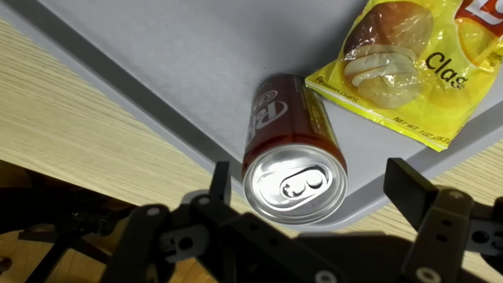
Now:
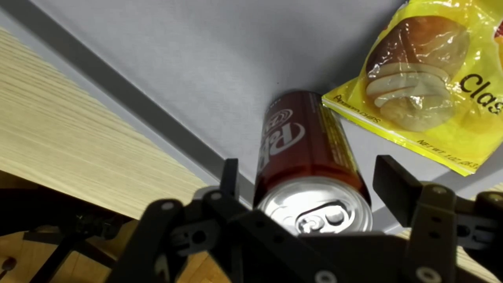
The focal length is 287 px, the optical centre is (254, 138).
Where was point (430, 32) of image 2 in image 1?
[399, 16]
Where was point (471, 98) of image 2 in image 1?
[436, 74]
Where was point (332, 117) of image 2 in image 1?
[314, 97]
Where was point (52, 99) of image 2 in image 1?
[50, 88]
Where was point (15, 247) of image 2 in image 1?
[10, 246]
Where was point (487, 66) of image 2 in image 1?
[448, 44]
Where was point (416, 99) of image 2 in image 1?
[389, 77]
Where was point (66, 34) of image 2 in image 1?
[63, 24]
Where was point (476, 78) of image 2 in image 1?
[439, 56]
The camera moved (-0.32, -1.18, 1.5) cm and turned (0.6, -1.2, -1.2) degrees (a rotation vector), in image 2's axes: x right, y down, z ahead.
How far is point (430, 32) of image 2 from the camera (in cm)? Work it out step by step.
Match in image 1: (399, 16)
Lens distortion: small
Corrected for the turn = (399, 16) rotated by (-0.6, 1.2, 1.2) degrees = (408, 21)
Disparity in x = 408 - 430 = -22 px
Pixels from centre = 408 - 254 = 154 px
Depth = (focal length × move right - pixels from centre × move ahead) / disparity = (287 × (-0.32) - 154 × 1.5) / (-22) = (-91.84 - 231) / (-22) = -322.84 / (-22) = 14.7 cm
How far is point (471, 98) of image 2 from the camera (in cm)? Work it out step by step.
Match in image 1: (436, 74)
Lens distortion: small
Corrected for the turn = (436, 74) rotated by (-0.6, 1.2, 1.2) degrees = (445, 80)
Disparity in x = 445 - 471 = -26 px
Pixels from centre = 445 - 254 = 191 px
Depth = (focal length × move right - pixels from centre × move ahead) / disparity = (287 × (-0.32) - 191 × 1.5) / (-26) = (-91.84 - 286.5) / (-26) = -378.34 / (-26) = 14.6 cm
